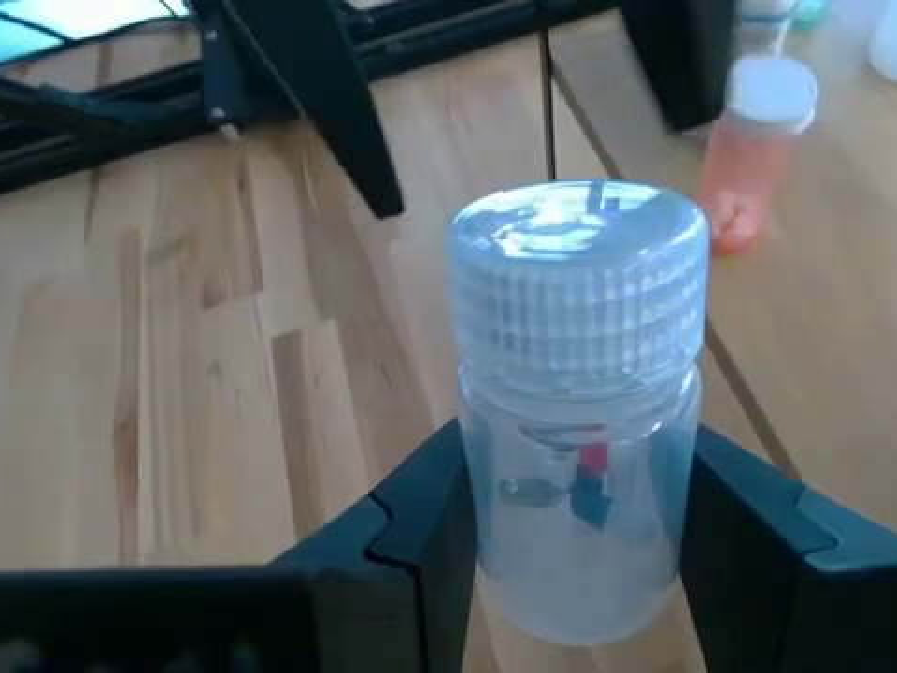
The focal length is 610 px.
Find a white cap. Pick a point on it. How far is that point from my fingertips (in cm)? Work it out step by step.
Where the fingertips would meet: pixel (574, 441), depth ≈ 10.9 cm
White cap: pixel (580, 255), depth ≈ 7.3 cm
Forward = object depth − fingertip depth = 7.3 − 10.9 = -3.6 cm
Right of the fingertips ≈ -0.3 cm
Down from the fingertips ≈ -2.9 cm
Total distance = √(forward² + right² + down²) = √((-3.6)² + (-0.3)² + (-2.9)²) = 4.6 cm
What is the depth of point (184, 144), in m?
0.483
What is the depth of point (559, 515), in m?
0.084
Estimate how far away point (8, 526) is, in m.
0.341
